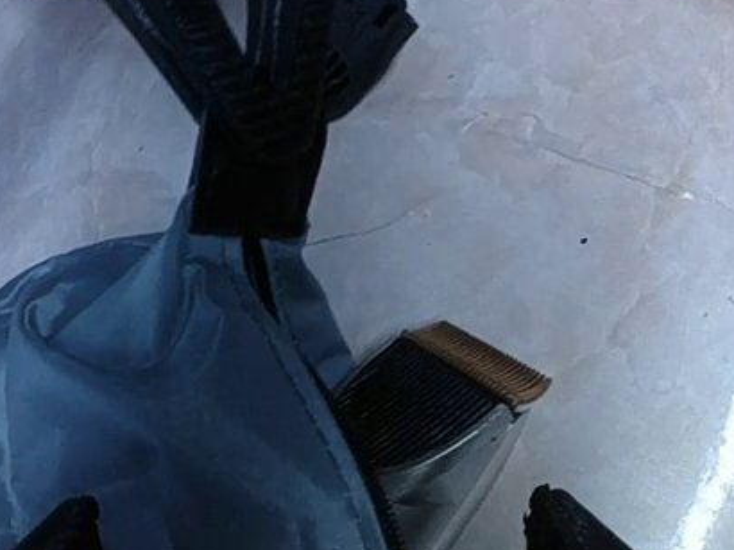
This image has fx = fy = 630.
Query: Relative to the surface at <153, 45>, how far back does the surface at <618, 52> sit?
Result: 5.5 centimeters.
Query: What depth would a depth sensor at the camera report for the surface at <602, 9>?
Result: 17.8 centimeters.
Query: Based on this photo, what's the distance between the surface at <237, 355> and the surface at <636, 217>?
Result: 11.4 centimeters.
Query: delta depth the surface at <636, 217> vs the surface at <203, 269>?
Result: 4.1 centimeters.
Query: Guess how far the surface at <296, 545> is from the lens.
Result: 9.4 centimeters.
